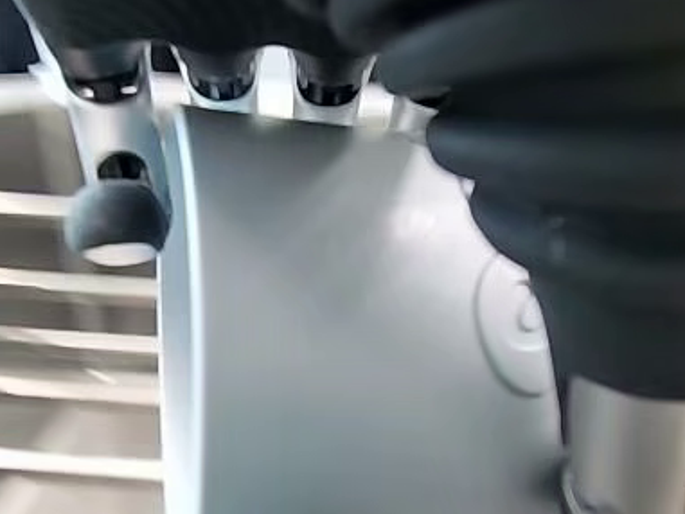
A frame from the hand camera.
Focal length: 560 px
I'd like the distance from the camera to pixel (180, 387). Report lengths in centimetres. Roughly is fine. 15 cm
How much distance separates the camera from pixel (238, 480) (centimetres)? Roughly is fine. 9 cm
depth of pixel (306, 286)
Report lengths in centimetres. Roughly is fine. 10 cm
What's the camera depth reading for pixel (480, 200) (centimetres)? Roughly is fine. 7 cm
